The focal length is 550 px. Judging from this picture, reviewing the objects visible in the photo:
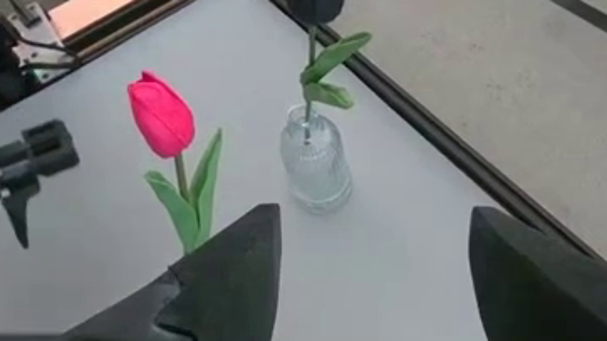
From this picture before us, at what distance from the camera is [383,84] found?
2.082 ft

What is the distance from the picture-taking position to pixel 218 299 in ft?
0.22

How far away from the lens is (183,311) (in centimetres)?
6.5

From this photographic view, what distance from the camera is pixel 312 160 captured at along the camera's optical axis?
0.51 meters

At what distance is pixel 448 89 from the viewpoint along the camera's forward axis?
171.8 centimetres

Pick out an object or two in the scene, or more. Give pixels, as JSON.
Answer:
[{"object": "bench", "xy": [461, 266]}]

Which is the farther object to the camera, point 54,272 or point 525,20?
point 525,20

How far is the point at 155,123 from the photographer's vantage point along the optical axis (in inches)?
10.97

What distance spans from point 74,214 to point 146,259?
117 mm

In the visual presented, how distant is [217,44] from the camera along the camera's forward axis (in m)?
0.74

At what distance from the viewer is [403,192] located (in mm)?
566

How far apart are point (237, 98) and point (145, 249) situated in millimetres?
213

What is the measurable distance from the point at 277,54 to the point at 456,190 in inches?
11.80

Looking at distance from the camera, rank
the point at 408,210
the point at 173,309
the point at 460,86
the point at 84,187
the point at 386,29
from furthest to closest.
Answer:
the point at 386,29
the point at 460,86
the point at 84,187
the point at 408,210
the point at 173,309

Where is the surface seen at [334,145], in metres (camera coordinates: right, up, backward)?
(0.030, 0.024, -0.512)

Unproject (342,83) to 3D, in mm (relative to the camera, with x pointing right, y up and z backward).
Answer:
(49, 108, -662)

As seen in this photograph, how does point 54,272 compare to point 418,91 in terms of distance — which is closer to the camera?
point 54,272

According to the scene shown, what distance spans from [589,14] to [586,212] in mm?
779
